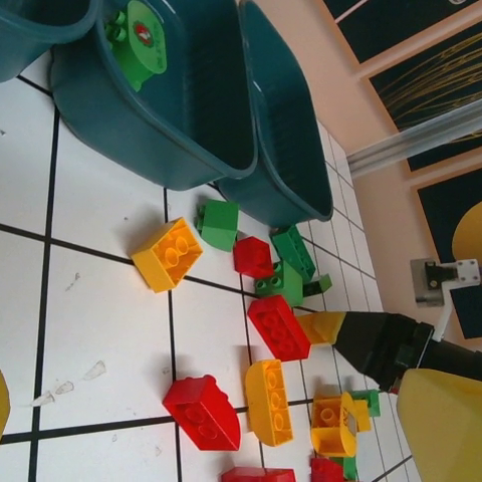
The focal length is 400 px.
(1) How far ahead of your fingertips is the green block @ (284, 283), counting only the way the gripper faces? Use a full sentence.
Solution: The axial distance from the jaws to the green block @ (284, 283) is 24.9 cm.
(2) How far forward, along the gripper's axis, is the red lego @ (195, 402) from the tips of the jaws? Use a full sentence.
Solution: Along the tool axis, the red lego @ (195, 402) sits beyond the tool tip by 10.2 cm.
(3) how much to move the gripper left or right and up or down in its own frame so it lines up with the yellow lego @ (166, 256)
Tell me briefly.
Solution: The gripper should go 2.3 cm left and 5.4 cm down.
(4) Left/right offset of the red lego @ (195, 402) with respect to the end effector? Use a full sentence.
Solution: For the fingers to line up with the red lego @ (195, 402), the hand should shift 0.3 cm left.
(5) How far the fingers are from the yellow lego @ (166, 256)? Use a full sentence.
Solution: From the fingertips, the distance to the yellow lego @ (166, 256) comes to 17.6 cm.
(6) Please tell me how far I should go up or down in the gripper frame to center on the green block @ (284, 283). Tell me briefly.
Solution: It's 12.8 cm down in the gripper's frame.
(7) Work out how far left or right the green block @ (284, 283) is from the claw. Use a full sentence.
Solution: The TCP must translate sideways to align with the green block @ (284, 283), by 8.0 cm right.
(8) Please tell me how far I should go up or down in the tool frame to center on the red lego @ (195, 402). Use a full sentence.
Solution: In the wrist view, the vertical jog that puts the tool tip in line with the red lego @ (195, 402) is 11.9 cm down.
